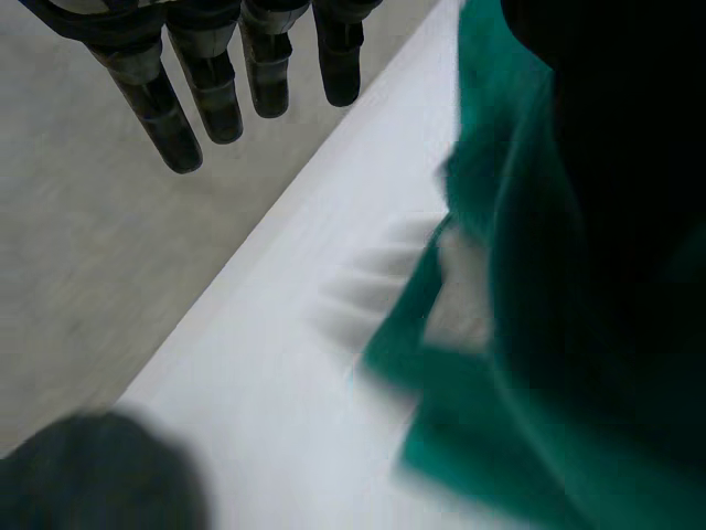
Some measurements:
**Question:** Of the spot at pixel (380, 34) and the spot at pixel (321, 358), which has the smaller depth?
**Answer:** The spot at pixel (321, 358).

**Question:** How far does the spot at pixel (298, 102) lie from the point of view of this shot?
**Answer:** 651 millimeters.

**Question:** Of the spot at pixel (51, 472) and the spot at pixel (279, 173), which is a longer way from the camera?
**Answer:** The spot at pixel (279, 173).

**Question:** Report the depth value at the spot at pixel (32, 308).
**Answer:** 524 millimeters.

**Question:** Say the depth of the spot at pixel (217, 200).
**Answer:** 611 millimeters.

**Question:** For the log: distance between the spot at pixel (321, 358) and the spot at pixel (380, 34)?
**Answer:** 638 millimeters.

